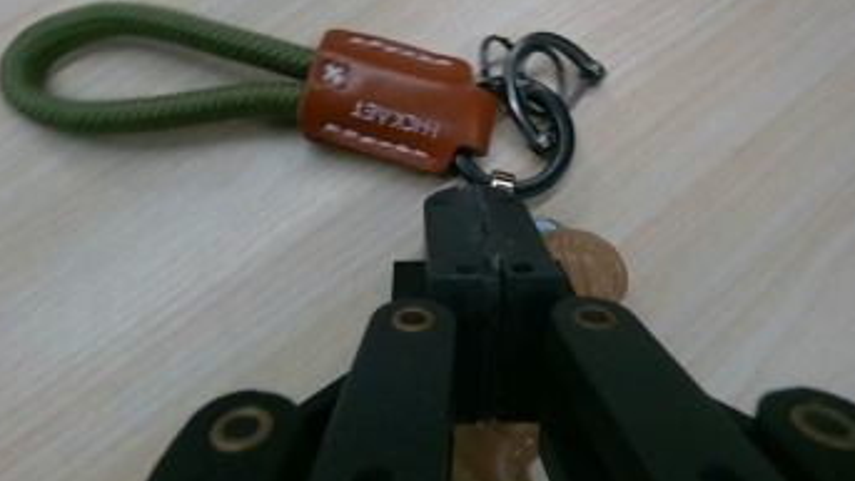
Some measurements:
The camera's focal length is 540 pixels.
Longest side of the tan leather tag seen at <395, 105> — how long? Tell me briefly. Somewhere around 1.5 inches.
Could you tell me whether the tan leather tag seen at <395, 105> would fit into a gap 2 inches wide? yes
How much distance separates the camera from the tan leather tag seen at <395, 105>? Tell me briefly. The depth is 4.5 inches.
